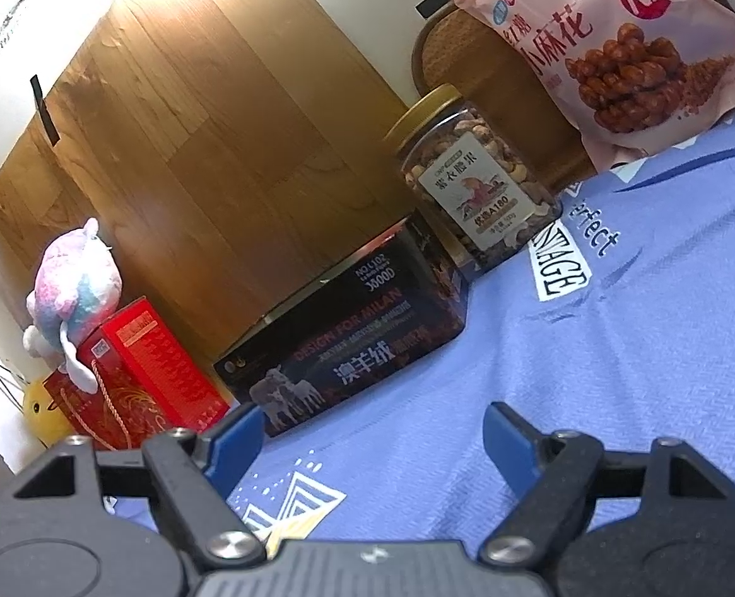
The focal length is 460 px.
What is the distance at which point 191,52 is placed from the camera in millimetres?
461

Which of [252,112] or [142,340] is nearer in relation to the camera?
[252,112]

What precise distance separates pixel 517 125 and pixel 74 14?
60.8 cm

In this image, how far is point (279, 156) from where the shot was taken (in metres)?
0.497

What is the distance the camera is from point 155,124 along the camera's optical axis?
1.659 feet

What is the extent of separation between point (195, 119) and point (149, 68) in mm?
98

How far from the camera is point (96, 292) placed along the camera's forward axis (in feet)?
1.690

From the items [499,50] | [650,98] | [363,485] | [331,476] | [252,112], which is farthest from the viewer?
[252,112]

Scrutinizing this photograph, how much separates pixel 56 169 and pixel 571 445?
724 mm

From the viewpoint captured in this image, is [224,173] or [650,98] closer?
[650,98]

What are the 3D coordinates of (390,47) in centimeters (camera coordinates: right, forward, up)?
(2.4, 44.5, 26.5)

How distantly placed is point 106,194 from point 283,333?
40.0 centimetres

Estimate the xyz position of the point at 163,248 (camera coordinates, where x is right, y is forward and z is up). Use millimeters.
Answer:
(-269, 576, 66)

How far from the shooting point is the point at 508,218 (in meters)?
0.381

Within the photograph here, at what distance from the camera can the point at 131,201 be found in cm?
55.9

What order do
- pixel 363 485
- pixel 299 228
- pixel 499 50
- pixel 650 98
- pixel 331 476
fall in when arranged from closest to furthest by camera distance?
pixel 363 485, pixel 331 476, pixel 650 98, pixel 499 50, pixel 299 228

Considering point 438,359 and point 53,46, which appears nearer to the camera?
point 438,359

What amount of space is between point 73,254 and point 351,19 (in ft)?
1.429

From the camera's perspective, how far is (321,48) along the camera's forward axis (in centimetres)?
43.9

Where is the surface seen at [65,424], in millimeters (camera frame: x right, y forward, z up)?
(-451, 578, -189)

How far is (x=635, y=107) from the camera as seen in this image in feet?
1.006

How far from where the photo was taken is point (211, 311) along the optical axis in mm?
599

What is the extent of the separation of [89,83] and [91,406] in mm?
437
